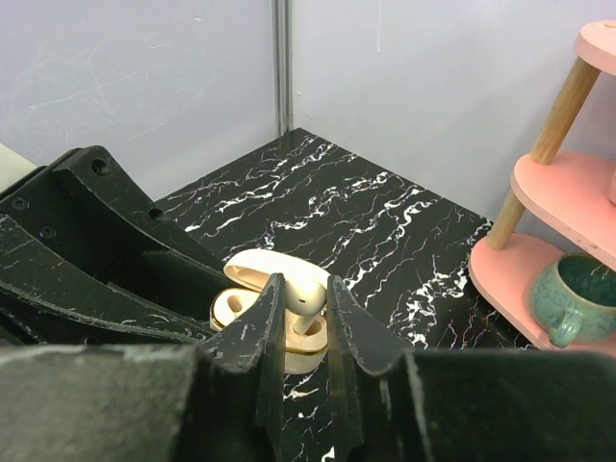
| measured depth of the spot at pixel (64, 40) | 20.7 inches |
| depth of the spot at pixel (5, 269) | 5.0 inches |
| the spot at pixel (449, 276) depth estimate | 24.1 inches |
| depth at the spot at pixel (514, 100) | 22.7 inches |
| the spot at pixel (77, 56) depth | 21.5 inches |
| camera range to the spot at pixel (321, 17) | 28.7 inches |
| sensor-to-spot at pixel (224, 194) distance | 29.2 inches |
